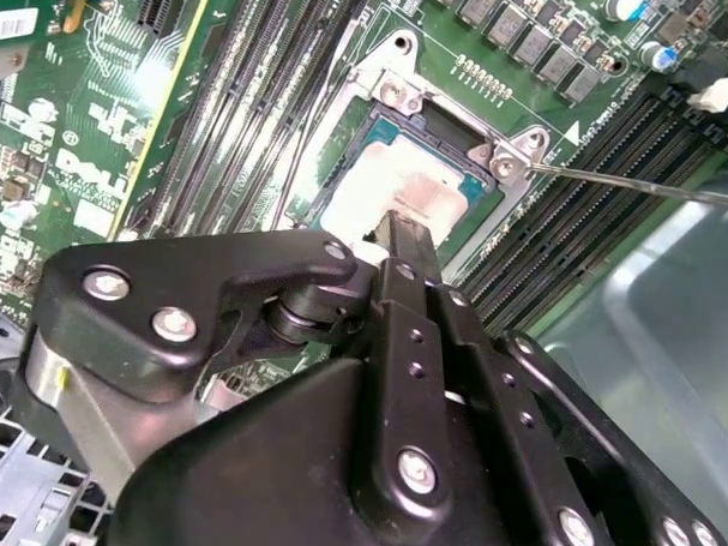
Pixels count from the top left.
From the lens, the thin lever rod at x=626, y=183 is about 12.5 cm away.
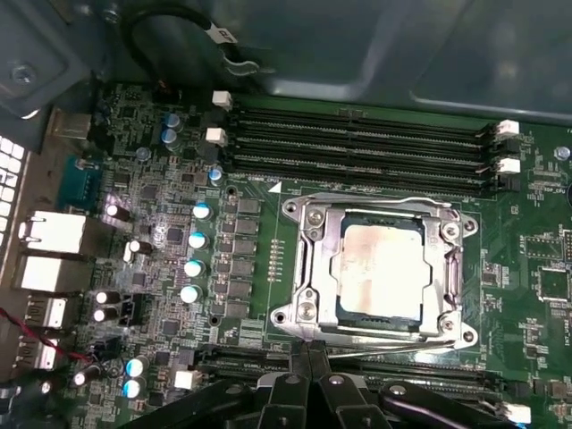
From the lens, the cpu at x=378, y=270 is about 17.4 cm away.
